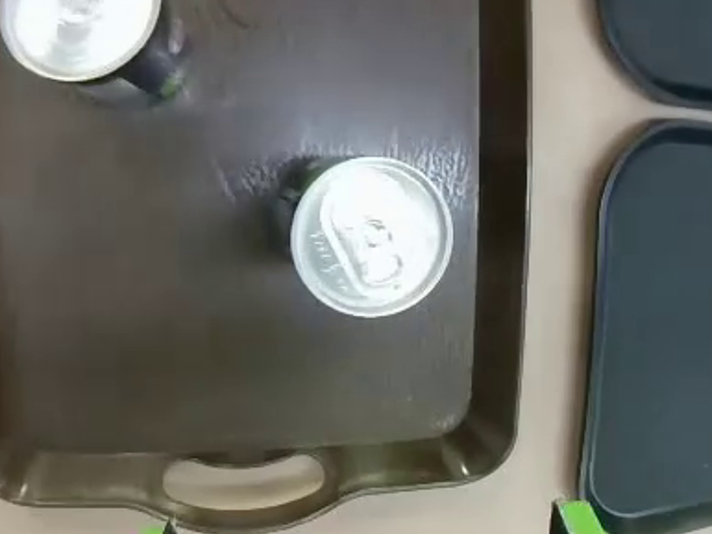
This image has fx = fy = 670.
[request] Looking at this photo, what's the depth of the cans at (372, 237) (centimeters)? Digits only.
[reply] 21.4
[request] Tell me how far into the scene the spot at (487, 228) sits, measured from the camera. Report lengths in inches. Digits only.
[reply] 13.5
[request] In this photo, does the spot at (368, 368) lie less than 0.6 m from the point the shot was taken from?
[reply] yes
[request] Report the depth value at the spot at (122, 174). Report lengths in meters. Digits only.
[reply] 0.312
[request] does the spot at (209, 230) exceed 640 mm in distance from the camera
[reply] no
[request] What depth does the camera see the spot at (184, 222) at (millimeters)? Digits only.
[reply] 320
